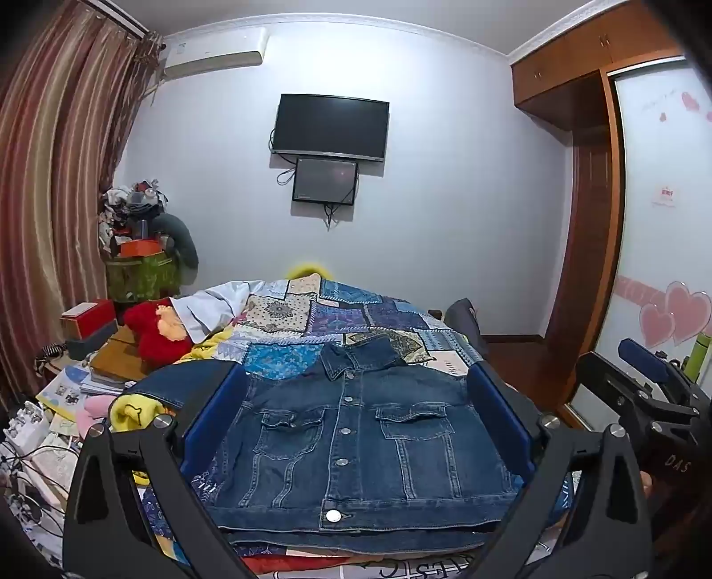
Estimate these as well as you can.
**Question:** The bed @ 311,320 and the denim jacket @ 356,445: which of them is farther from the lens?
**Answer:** The bed.

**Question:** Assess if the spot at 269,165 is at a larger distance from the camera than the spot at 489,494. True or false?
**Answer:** True.

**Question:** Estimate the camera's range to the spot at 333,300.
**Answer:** 43.0in.

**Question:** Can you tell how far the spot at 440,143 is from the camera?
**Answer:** 67.8in.

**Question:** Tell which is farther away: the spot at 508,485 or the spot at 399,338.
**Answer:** The spot at 399,338.

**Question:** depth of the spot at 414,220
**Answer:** 73.3in.

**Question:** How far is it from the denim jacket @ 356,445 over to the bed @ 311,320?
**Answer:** 24.3in.

